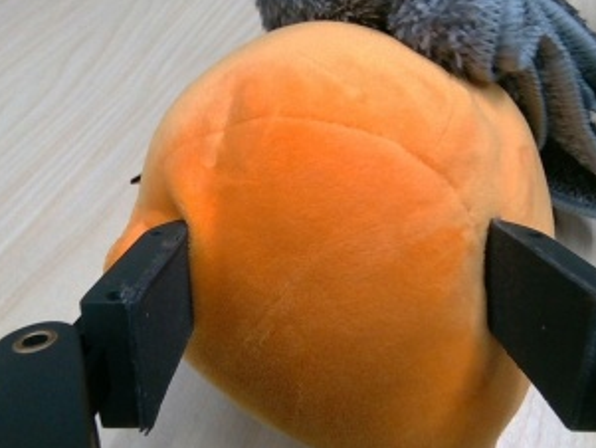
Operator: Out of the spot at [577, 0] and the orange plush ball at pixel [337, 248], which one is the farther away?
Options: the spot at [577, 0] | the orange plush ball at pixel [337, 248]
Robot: the spot at [577, 0]
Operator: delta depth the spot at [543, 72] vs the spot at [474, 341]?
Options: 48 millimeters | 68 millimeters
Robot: 48 millimeters
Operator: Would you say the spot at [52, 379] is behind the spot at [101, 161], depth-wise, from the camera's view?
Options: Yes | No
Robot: No
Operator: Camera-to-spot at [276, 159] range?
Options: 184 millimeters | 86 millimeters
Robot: 86 millimeters
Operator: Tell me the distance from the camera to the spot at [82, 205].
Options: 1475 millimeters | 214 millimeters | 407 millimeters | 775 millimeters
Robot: 214 millimeters
